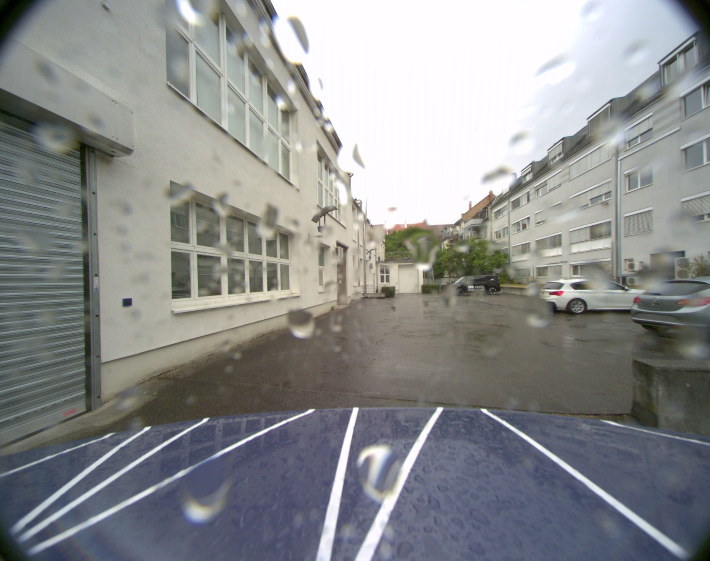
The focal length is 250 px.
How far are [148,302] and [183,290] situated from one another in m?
0.90

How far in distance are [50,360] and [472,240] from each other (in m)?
39.0

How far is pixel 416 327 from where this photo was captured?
838 centimetres

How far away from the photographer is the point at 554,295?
34.6 feet

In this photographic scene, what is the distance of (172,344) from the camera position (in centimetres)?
407

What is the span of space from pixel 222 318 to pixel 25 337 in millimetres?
2667

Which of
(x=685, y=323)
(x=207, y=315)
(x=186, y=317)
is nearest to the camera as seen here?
(x=186, y=317)

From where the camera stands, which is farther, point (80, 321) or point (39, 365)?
point (80, 321)

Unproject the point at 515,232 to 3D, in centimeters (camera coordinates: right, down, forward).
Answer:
(2152, -690, 3371)

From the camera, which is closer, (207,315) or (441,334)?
(207,315)

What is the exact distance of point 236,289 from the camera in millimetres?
10195

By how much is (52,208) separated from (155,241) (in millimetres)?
1155

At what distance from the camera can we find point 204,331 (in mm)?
4682

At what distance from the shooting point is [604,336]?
9.88 m

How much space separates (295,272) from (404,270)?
24584 millimetres

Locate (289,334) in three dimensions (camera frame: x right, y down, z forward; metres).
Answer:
(-2.04, 1.54, 7.54)

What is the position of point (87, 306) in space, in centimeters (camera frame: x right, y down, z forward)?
(-320, 27, 297)

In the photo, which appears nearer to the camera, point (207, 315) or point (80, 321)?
point (80, 321)

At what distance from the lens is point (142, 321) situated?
143 inches

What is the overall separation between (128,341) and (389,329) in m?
6.20

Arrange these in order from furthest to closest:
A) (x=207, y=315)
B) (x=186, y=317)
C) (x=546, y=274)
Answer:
1. (x=546, y=274)
2. (x=207, y=315)
3. (x=186, y=317)

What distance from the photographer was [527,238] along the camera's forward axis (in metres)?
30.3

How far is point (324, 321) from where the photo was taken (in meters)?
9.80
